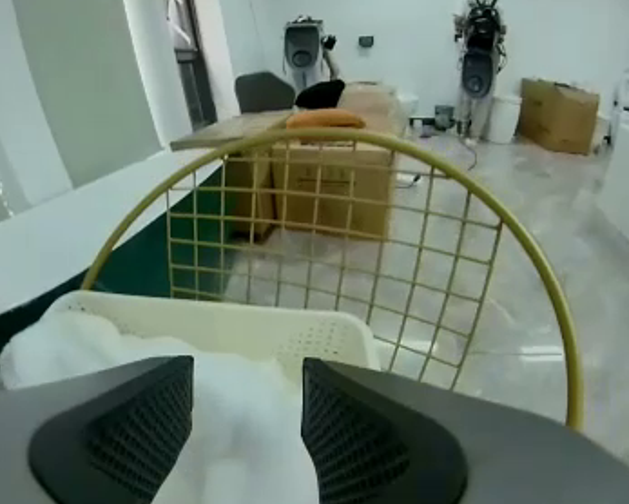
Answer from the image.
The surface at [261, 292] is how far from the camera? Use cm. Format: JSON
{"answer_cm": 107.9}
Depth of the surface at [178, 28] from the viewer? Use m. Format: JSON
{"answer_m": 1.507}
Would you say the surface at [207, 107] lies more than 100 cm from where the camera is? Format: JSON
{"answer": true}
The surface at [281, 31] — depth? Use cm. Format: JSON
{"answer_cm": 266.9}
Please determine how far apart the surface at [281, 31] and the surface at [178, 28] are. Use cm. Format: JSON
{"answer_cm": 162.0}
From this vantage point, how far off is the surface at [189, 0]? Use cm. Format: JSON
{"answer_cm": 148.7}
